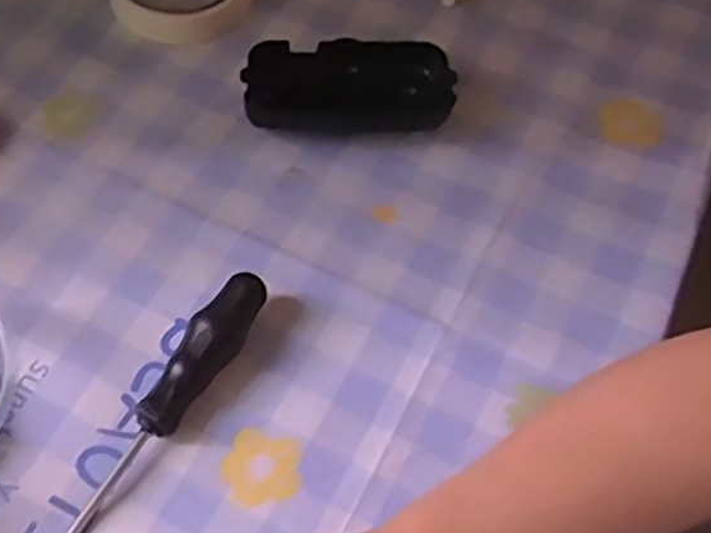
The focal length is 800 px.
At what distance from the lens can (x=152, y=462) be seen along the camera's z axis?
34.2cm

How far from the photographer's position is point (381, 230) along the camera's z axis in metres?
0.425

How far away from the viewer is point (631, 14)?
1.766ft

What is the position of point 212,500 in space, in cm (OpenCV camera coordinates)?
(-6.2, 10.2, 33.4)

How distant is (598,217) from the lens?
0.448 metres

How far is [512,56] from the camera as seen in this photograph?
0.502 m

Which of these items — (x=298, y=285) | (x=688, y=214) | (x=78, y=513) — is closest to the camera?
(x=78, y=513)

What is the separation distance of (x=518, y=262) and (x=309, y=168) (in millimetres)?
120

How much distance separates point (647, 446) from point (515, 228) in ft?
0.527

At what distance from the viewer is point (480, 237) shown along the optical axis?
42.9 cm

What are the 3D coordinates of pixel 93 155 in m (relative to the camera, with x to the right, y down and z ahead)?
(-0.144, -0.061, 0.428)

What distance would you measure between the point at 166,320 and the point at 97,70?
17.2 cm

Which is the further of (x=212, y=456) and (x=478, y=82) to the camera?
(x=478, y=82)

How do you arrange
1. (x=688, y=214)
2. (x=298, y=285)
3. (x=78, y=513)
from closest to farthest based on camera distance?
(x=78, y=513)
(x=298, y=285)
(x=688, y=214)

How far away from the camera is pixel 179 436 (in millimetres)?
349

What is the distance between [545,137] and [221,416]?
0.245 meters

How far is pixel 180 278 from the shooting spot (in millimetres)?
392

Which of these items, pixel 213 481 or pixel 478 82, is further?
pixel 478 82

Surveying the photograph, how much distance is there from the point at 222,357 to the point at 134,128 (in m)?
0.164

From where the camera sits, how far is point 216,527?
1.076 ft

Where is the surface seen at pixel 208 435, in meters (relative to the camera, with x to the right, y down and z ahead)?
(-0.066, 0.076, 0.351)

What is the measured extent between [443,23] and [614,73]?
0.337 ft

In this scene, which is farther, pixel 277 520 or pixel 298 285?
pixel 298 285
